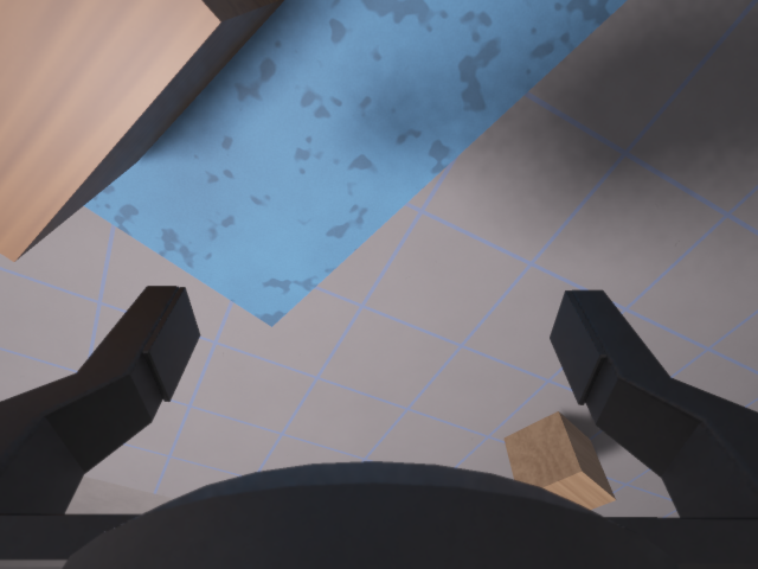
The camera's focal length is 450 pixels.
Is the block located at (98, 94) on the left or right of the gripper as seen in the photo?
Left
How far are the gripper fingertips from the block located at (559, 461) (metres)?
0.191 m
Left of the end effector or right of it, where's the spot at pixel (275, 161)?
Left
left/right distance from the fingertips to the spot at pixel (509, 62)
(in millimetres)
Right: 45 mm
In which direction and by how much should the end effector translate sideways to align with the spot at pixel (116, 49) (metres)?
Left: 0.050 m
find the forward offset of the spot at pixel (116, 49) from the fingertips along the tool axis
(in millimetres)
20 mm
